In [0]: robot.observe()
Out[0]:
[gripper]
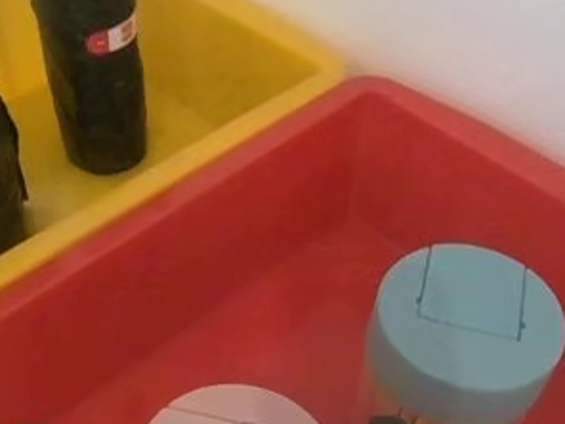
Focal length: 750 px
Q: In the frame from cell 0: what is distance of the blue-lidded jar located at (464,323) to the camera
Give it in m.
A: 0.20
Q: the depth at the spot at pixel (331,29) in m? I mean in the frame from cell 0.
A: 0.33
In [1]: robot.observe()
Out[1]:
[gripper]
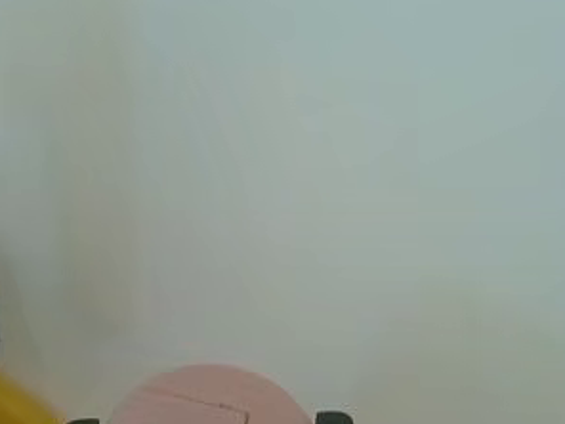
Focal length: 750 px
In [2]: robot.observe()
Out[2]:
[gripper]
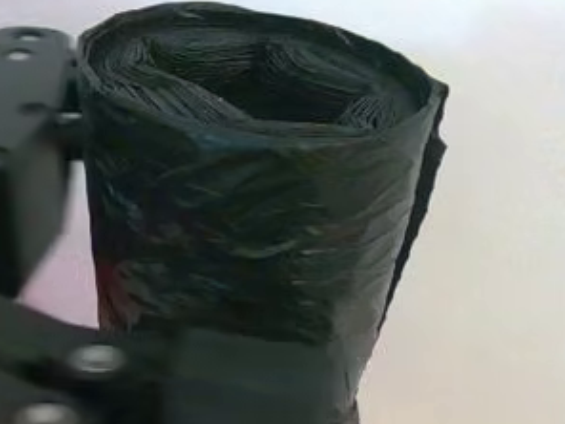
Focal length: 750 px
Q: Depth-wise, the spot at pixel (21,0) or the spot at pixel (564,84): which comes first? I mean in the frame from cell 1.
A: spot at pixel (564,84)
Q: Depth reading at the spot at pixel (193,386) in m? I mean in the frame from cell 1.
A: 0.17
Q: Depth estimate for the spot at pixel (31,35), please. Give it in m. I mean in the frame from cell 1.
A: 0.38
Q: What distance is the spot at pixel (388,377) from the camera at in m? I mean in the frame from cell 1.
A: 0.31
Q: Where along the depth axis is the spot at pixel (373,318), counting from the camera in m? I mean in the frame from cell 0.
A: 0.21
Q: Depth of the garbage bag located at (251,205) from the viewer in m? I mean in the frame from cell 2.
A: 0.10
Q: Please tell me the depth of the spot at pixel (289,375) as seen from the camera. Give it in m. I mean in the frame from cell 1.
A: 0.34
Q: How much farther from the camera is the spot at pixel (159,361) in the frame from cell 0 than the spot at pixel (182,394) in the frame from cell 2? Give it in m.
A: 0.19
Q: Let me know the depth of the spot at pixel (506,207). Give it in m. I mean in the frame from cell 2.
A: 0.25
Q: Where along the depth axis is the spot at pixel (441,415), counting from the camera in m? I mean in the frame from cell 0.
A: 0.20
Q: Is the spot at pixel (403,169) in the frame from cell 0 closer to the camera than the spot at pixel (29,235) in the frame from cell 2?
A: No
